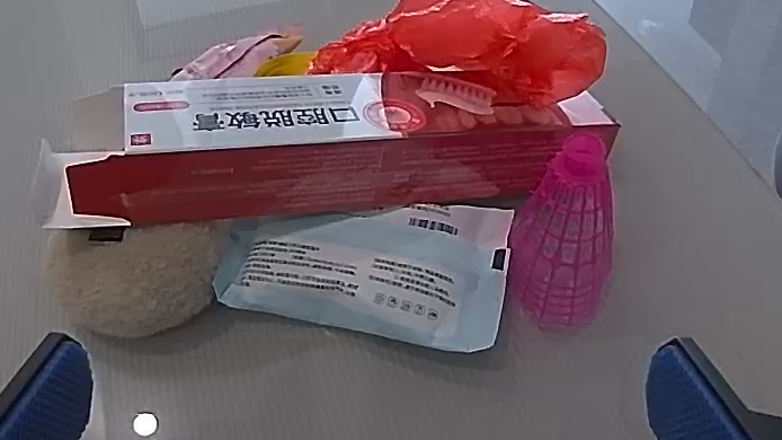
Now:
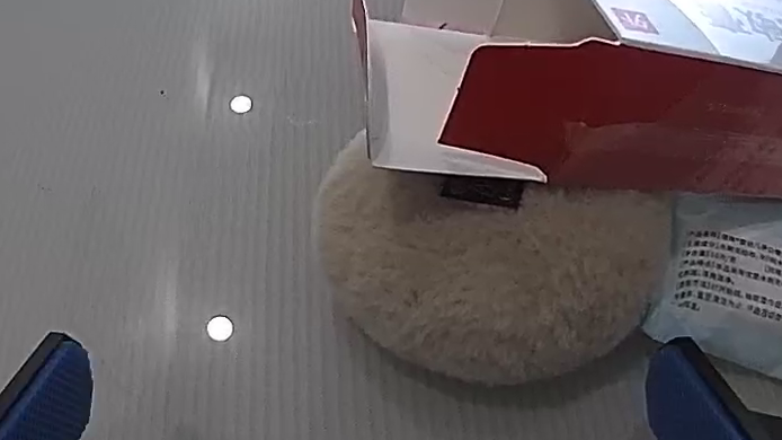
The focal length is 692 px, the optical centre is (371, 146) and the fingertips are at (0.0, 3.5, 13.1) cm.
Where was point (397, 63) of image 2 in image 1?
[64, 177]
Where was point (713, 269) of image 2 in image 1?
[259, 261]
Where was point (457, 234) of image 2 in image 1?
[94, 257]
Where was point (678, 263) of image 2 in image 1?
[242, 260]
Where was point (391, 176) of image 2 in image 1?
[63, 232]
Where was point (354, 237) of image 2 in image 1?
[54, 267]
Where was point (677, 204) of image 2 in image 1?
[228, 226]
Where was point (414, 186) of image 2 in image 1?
[76, 236]
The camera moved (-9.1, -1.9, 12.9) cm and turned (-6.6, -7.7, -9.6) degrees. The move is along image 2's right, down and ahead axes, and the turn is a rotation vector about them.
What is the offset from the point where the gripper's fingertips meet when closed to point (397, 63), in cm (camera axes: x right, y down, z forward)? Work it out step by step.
Same point in image 1: (64, 177)
Lens distortion: too large to triangulate
Depth: about 14.2 cm
Right of the camera = (x - centre x) * depth / focal length = (397 - 371) * 14.2 / 692 = 0.5 cm
Down from the camera = (y - centre y) * depth / focal length = (63 - 146) * 14.2 / 692 = -1.7 cm
From the fingertips = (right, down, depth) - fingertips = (0.5, -1.7, 14.2) - (0.0, 3.5, 13.1) = (0.5, -5.2, 1.1) cm
Is that point where the fingertips would close? no
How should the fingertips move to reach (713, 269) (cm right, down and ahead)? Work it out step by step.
Same point in image 1: (259, 261)
Lens distortion: too large to triangulate
Depth: about 14.4 cm
Right of the camera: about 7.9 cm
Down from the camera: about 2.8 cm
From the fingertips = (right, down, depth) - fingertips = (7.9, 2.8, 14.4) - (0.0, 3.5, 13.1) = (7.9, -0.7, 1.3) cm
Is that point where the fingertips would close? no
